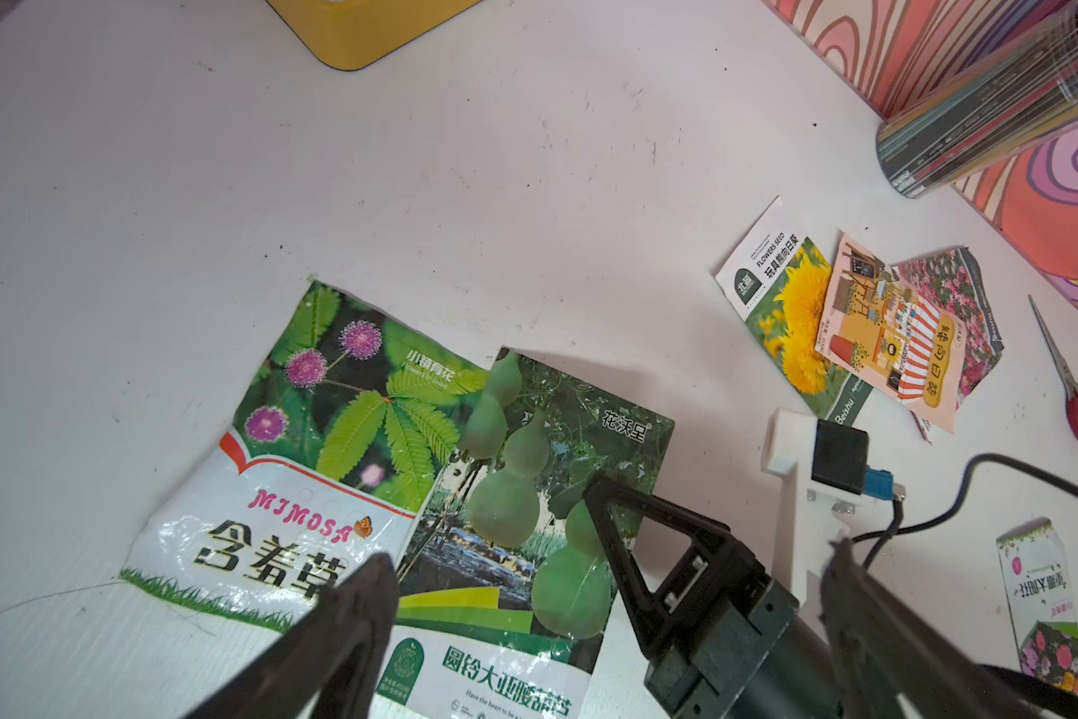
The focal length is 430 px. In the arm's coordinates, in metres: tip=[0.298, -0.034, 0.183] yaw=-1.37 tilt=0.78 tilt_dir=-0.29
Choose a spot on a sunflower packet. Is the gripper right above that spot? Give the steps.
Sunflower packet: pixel (773, 278)
Where the gripper would land: (481, 487)
Gap right in the image ≈ 0.228 m
Gap up in the image ≈ 0.143 m
Image right, in the arm's axes = (cos(yaw), sin(yaw)) = (cos(-1.37), sin(-1.37)) = (0.199, -0.980)
Image up, in the arm's axes = (-sin(yaw), cos(yaw)) = (0.980, 0.199)
Move = gap right × image right + gap up × image up = 0.228 × (0.199, -0.980) + 0.143 × (0.980, 0.199) = (0.186, -0.195) m
Goal = tip + move = (0.298, -0.034) + (0.186, -0.195) = (0.484, -0.229) m
Distance to move = √(0.186² + (-0.195)²) = 0.269 m
Lined up (within 0.02 m)? 0.269 ≥ 0.02, so no
